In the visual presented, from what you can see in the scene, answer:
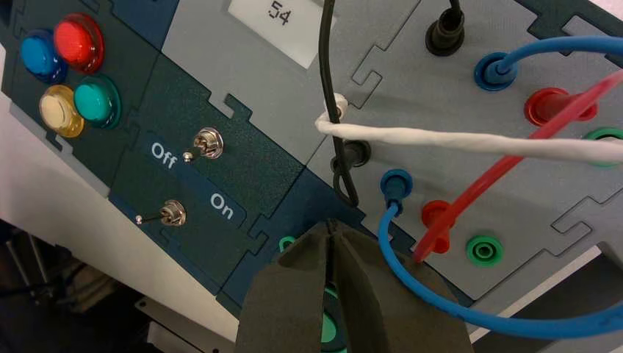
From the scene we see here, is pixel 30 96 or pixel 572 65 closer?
pixel 572 65

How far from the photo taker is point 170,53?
163 millimetres

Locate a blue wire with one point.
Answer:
[386,248]

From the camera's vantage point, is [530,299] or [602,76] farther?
[530,299]

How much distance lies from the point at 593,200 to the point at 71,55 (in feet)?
0.85

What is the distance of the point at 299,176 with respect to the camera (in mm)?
155

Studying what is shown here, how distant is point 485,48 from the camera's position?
0.12 m

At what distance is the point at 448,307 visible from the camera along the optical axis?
7.0 centimetres

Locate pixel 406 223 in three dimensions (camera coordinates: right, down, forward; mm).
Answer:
(44, 22, 143)

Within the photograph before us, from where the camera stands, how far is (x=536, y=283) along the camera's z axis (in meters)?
0.13

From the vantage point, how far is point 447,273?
14.2cm

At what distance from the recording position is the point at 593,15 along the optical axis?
10.3cm

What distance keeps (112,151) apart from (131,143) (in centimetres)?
1.8

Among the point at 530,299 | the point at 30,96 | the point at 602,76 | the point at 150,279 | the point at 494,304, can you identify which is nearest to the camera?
the point at 602,76

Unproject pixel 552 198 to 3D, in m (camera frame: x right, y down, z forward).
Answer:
(0.094, 0.009, 0.120)

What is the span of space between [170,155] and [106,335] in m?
0.38

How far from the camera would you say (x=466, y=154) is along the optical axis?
12.6 cm

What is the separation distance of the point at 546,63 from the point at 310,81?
90 mm
